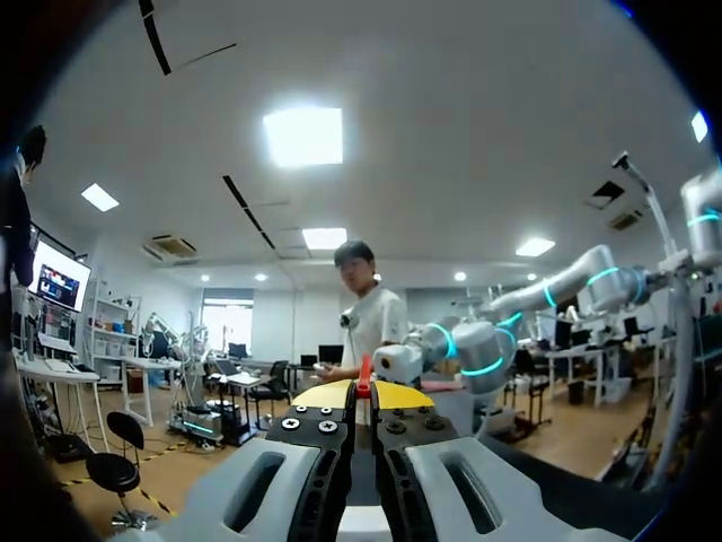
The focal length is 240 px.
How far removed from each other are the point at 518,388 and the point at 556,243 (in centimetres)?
283.3

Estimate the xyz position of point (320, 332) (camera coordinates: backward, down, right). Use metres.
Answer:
(-5.045, 1.167, -0.985)

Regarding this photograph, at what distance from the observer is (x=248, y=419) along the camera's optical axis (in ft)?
7.85

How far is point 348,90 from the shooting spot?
1237mm

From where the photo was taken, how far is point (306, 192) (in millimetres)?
2317

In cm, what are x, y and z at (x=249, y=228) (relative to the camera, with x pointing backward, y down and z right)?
(-288.4, -67.0, -155.7)

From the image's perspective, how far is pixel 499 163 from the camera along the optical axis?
186.5 centimetres

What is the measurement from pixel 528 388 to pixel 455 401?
2.90 metres

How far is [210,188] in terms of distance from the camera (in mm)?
1971

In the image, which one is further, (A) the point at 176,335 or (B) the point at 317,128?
(A) the point at 176,335

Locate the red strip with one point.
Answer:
(363, 378)

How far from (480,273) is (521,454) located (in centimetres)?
475.1

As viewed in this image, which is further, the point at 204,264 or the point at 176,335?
the point at 204,264

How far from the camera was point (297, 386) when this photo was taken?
14.127 feet

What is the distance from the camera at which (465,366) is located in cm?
48.0

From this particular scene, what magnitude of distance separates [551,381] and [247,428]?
4.39 meters

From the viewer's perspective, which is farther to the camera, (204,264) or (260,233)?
(204,264)

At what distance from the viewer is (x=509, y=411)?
188.1 centimetres
